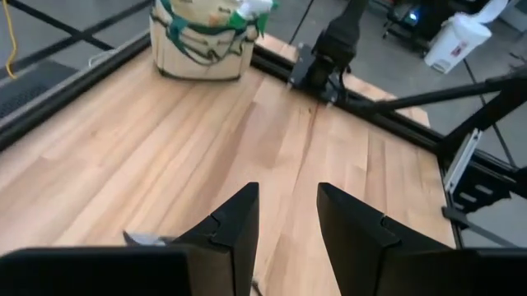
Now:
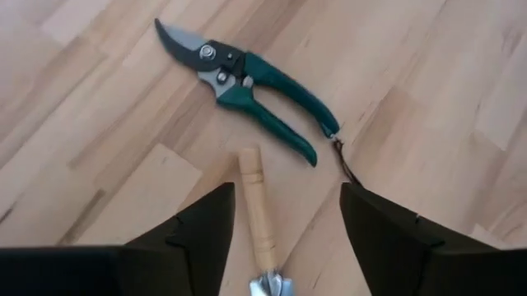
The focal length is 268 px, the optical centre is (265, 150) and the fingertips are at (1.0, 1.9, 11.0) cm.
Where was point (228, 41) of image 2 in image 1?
[171, 233]
